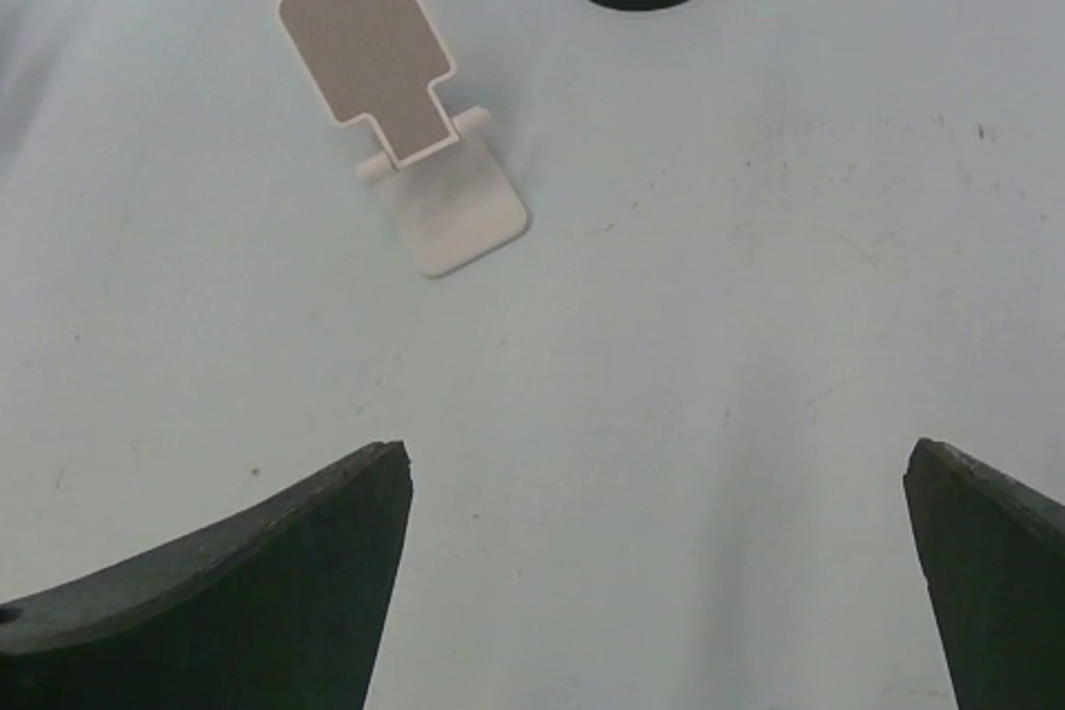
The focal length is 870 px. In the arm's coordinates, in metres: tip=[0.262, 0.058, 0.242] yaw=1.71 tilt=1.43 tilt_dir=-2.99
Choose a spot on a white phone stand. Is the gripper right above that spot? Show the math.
White phone stand: pixel (358, 27)
Spot straight below the gripper: (736, 695)
Gap right in the image ~ -0.157 m
Gap up in the image ~ 0.280 m
Image right, in the arm's axes = (cos(yaw), sin(yaw)) = (cos(1.71), sin(1.71)) = (-0.139, 0.990)
Image up, in the arm's axes = (-sin(yaw), cos(yaw)) = (-0.990, -0.139)
Move = gap right * image right + gap up * image up = -0.157 * (-0.139, 0.990) + 0.280 * (-0.990, -0.139) = (-0.255, -0.194) m
Target = tip + move = (0.262, 0.058) + (-0.255, -0.194) = (0.007, -0.136) m
Length of the move = sqrt((-0.255)**2 + (-0.194)**2) = 0.320 m
Lined up (within 0.02 m)? 0.320 >= 0.02, so no
